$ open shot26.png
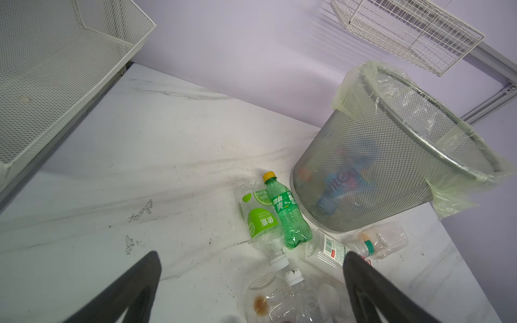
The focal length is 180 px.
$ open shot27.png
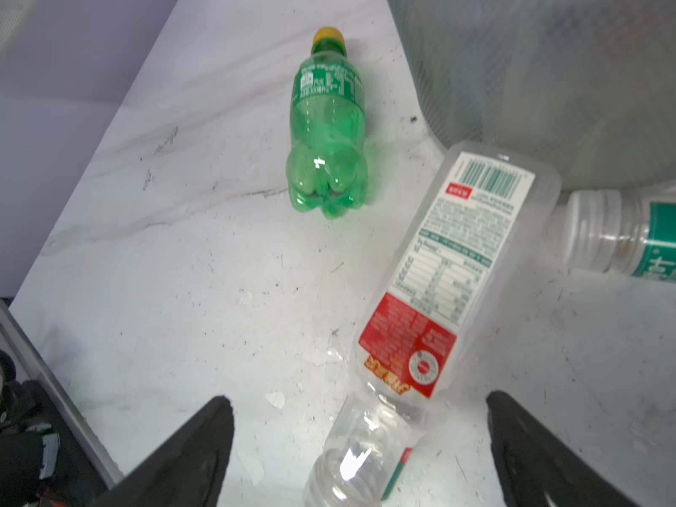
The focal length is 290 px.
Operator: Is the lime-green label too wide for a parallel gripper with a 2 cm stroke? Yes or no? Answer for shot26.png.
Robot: Yes
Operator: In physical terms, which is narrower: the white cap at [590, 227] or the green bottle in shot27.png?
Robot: The white cap
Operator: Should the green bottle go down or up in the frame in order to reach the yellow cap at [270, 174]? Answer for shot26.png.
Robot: Up
